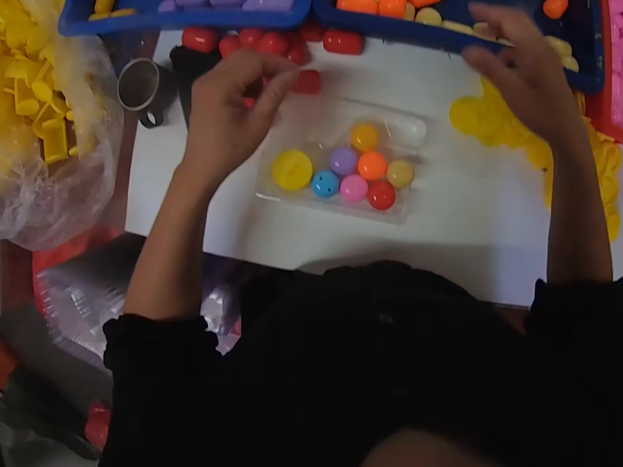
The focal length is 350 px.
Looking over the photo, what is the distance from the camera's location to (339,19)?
32.9 centimetres

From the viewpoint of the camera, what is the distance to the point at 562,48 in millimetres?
322

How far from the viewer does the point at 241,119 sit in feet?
0.805

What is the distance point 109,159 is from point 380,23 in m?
0.388

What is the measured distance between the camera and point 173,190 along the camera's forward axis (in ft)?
0.923

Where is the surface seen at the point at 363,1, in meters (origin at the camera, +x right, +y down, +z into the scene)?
(0.053, -0.258, 0.318)

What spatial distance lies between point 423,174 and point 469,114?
0.096m

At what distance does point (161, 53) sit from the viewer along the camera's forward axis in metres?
0.394

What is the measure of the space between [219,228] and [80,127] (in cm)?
25.3

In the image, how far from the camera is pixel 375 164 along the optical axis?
0.364 m

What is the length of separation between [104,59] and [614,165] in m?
0.729

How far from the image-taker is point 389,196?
1.207 ft

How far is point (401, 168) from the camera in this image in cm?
35.7

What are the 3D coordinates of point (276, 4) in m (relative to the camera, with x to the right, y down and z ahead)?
(-0.043, -0.246, 0.313)

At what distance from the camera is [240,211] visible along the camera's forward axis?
412 mm

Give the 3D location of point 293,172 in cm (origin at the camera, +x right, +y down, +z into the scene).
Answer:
(-1.9, -6.3, 35.5)

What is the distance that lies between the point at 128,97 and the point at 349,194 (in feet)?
0.991

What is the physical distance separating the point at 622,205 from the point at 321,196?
496 millimetres
